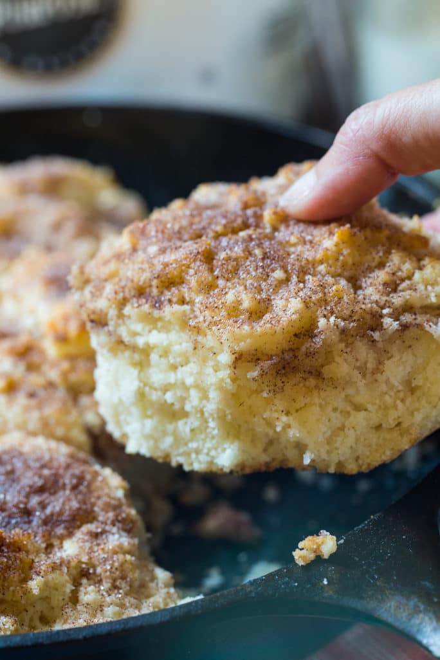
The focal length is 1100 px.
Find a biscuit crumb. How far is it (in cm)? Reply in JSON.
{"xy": [314, 548], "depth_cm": 25.8}
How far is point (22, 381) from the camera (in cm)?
33.9
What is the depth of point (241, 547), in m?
0.354
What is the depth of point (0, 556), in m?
0.271
